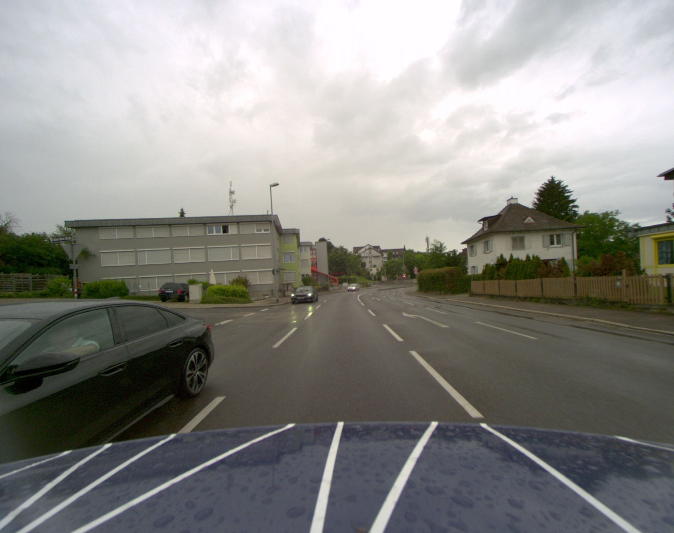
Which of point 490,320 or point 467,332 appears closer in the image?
point 467,332

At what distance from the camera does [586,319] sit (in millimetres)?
9372

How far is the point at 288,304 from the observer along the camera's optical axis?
23287 mm

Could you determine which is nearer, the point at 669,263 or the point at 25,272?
the point at 669,263

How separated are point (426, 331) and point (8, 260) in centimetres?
3996

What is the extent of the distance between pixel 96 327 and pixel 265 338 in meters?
6.30

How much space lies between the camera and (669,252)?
14852 mm

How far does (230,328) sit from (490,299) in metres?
16.1

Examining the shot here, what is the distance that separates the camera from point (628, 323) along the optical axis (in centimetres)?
832

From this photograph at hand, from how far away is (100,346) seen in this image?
106 inches

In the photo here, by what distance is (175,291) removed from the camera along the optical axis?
21141 millimetres

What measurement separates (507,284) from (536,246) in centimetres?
1540

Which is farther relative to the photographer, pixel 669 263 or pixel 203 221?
pixel 203 221

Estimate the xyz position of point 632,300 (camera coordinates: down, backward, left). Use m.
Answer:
(1.24, -9.67, -10.53)

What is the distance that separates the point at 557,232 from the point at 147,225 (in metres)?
45.6

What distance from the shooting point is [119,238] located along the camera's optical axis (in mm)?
33563

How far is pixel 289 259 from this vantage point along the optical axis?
53895mm

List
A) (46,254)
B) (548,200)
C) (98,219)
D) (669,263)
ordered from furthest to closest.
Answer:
(548,200) > (98,219) > (46,254) > (669,263)

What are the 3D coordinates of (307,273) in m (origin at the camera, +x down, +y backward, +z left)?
(1.75, -62.04, 6.47)

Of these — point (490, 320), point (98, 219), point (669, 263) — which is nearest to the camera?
point (490, 320)

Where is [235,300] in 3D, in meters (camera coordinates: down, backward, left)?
(2.76, -22.31, 8.15)

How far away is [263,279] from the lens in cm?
3541

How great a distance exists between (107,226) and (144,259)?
5.47m
